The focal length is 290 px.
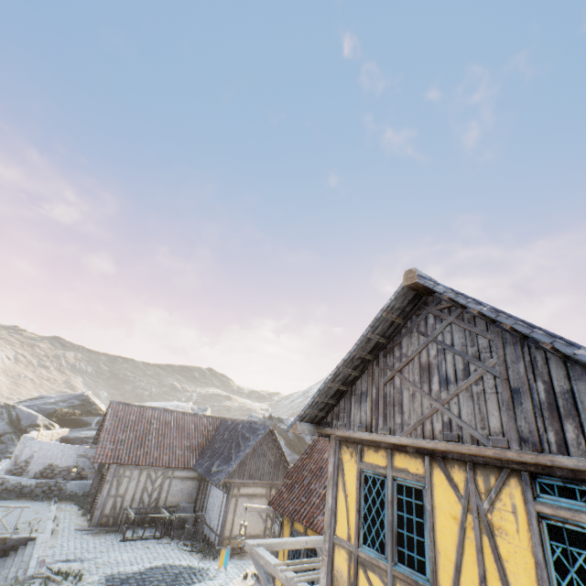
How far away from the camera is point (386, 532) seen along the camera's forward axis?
5.23 metres

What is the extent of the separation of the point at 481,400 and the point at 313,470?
10.3m

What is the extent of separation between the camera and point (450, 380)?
4.99 m

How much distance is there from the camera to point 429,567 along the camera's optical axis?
14.8ft

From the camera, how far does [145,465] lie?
16.7 m

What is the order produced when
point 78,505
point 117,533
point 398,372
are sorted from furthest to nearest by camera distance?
1. point 78,505
2. point 117,533
3. point 398,372

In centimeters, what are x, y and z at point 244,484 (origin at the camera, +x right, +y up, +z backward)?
(-257, -1026, -1566)

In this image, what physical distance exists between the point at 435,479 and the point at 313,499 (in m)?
7.85

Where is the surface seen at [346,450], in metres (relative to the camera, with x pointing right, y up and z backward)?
(1.20, -3.54, -6.57)

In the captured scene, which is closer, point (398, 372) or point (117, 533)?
point (398, 372)

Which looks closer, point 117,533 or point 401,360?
point 401,360

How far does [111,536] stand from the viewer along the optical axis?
14445mm

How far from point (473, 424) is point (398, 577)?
2.87 metres

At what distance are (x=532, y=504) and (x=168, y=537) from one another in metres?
17.9

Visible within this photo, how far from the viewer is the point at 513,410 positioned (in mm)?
4113

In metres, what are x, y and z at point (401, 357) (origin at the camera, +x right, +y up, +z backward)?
(2.20, -1.31, -5.94)

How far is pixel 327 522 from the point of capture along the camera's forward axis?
636 centimetres

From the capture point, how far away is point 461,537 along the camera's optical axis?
14.1 ft

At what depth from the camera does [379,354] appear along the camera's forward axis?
6379 millimetres

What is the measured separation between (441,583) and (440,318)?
4.04 metres

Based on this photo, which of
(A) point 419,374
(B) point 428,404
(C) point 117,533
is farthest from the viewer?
(C) point 117,533

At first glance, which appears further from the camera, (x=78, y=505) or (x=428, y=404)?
(x=78, y=505)

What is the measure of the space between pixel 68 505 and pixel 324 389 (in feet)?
68.4
